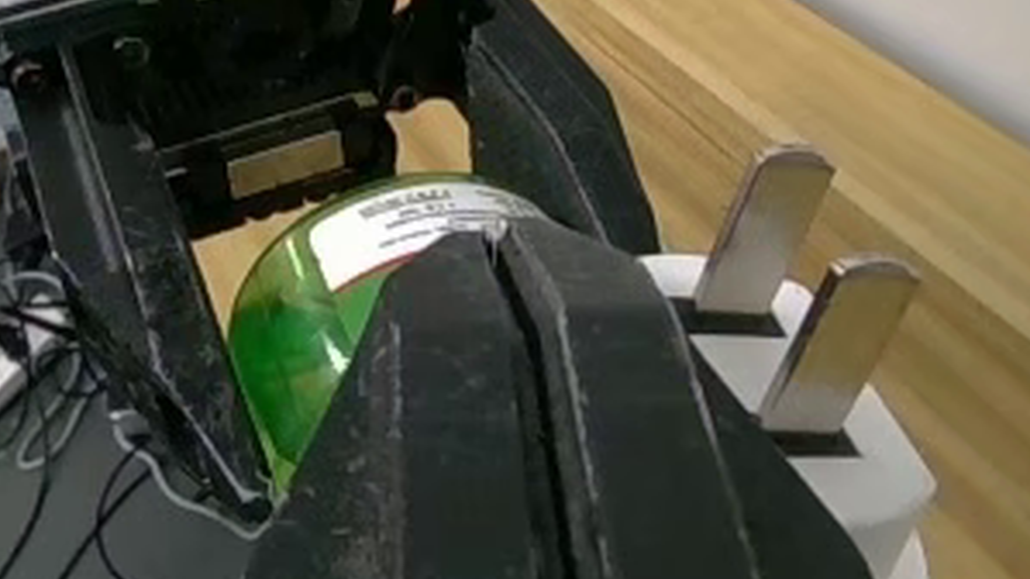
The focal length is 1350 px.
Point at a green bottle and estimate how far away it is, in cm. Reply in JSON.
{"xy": [311, 287], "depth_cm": 14.3}
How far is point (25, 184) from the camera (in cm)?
17.7
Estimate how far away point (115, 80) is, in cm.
18.4
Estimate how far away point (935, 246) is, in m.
0.45
